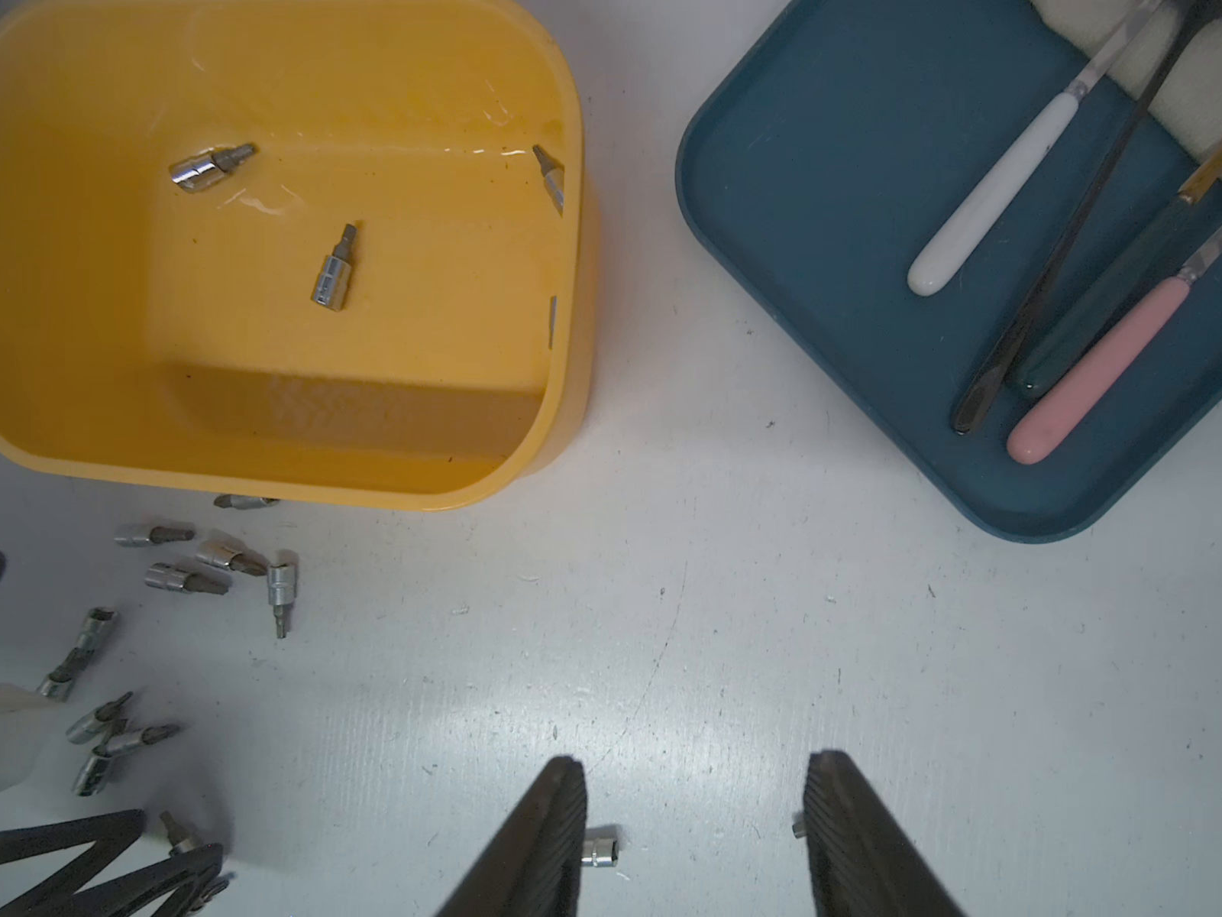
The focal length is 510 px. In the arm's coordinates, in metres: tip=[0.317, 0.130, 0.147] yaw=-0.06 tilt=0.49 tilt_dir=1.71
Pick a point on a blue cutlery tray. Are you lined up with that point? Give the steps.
Blue cutlery tray: at (864, 116)
Where the gripper would land: (689, 600)
Error right in the picture ≈ 0.073 m
Error up in the picture ≈ 0.199 m
Picture right, in the arm's axes = (cos(yaw), sin(yaw)) = (cos(-0.06), sin(-0.06)) = (0.998, -0.060)
Picture up, in the arm's axes = (-sin(yaw), cos(yaw)) = (0.060, 0.998)
Move = error right × picture right + error up × picture up = 0.073 × (0.998, -0.060) + 0.199 × (0.060, 0.998) = (0.085, 0.194) m
Goal = tip + move = (0.317, 0.130) + (0.085, 0.194) = (0.402, 0.324) m
Distance to move = √(0.085² + 0.194²) = 0.212 m
Lined up (within 0.02 m)? 0.212 ≥ 0.02, so no
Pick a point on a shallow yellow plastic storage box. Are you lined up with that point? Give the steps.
Shallow yellow plastic storage box: at (150, 358)
Where the gripper would land: (689, 600)
Error right in the picture ≈ -0.268 m
Error up in the picture ≈ 0.106 m
Picture right, in the arm's axes = (cos(yaw), sin(yaw)) = (cos(-0.06), sin(-0.06)) = (0.998, -0.060)
Picture up, in the arm's axes = (-sin(yaw), cos(yaw)) = (0.060, 0.998)
Move = error right × picture right + error up × picture up = -0.268 × (0.998, -0.060) + 0.106 × (0.060, 0.998) = (-0.261, 0.122) m
Goal = tip + move = (0.317, 0.130) + (-0.261, 0.122) = (0.056, 0.252) m
Distance to move = √((-0.261)² + 0.122²) = 0.288 m
Lined up (within 0.02 m)? 0.288 ≥ 0.02, so no
